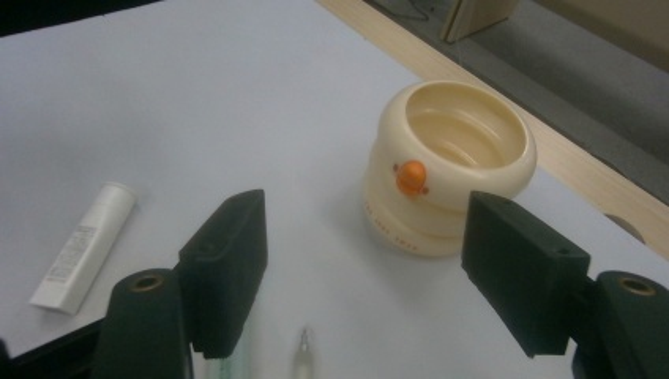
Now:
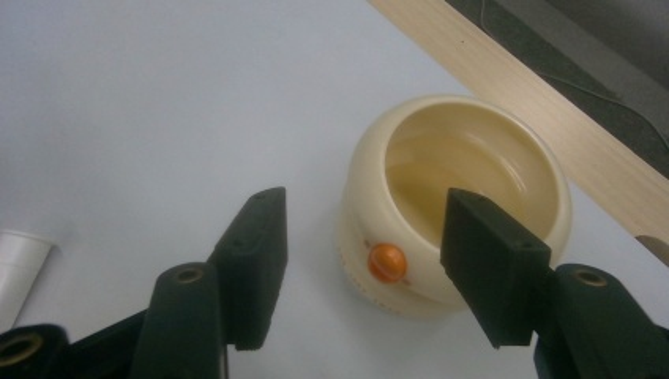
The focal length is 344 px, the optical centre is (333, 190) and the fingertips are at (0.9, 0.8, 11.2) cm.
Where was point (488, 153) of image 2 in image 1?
[476, 125]
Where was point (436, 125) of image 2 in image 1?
[436, 105]
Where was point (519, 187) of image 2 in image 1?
[498, 146]
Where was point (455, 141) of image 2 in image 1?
[450, 118]
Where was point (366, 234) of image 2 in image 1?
[395, 158]
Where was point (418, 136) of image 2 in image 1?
[424, 114]
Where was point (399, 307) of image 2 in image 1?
[417, 242]
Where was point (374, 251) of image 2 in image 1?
[401, 170]
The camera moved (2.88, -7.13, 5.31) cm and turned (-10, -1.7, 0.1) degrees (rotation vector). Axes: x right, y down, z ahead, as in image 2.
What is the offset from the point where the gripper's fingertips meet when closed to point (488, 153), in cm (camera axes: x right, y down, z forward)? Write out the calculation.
Same point in image 1: (476, 125)
Lens distortion: small
With the camera's turn undone = (476, 125) rotated by (10, 1.7, -0.1) degrees = (496, 58)
Shift in y = 58 − 153 = -95 px
Pixels from centre = 58 − 190 = -132 px
Depth = (focal length × move down − pixels from centre × move ahead) ÷ shift = (344 × (-7.13) − (-132) × 5.31) ÷ (-95) = (-2452.72 − (-700.92)) ÷ (-95) = -1751.8 ÷ (-95) = 18.4 cm
Right of the camera = (x − centre x) × depth ÷ focal length = (488 − 333) × 18.4 ÷ 344 = 8.3 cm
Down from the camera = (y − centre y) × depth ÷ focal length = (153 − 190) × 18.4 ÷ 344 = -2.0 cm
Offset = (right, down, depth) − fingertips = (8.3, -2.0, 18.4) − (0.9, 0.8, 11.2) = (7.4, -2.8, 7.2) cm
Between the fingers? no
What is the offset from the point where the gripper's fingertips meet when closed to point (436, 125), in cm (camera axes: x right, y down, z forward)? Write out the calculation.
Same point in image 1: (436, 105)
Lens distortion: small
With the camera's turn undone = (436, 105) rotated by (10, 1.7, -0.1) degrees = (454, 36)
Shift in y = 36 − 125 = -89 px
Pixels from centre = 36 − 190 = -154 px
Depth = (focal length × move down − pixels from centre × move ahead) ÷ shift = (344 × (-7.13) − (-154) × 5.31) ÷ (-89) = (-2452.72 − (-817.74)) ÷ (-89) = -1634.98 ÷ (-89) = 18.4 cm
Right of the camera = (x − centre x) × depth ÷ focal length = (436 − 333) × 18.4 ÷ 344 = 5.5 cm
Down from the camera = (y − centre y) × depth ÷ focal length = (125 − 190) × 18.4 ÷ 344 = -3.5 cm
Offset = (right, down, depth) − fingertips = (5.5, -3.5, 18.4) − (0.9, 0.8, 11.2) = (4.6, -4.3, 7.2) cm
Between the fingers? no
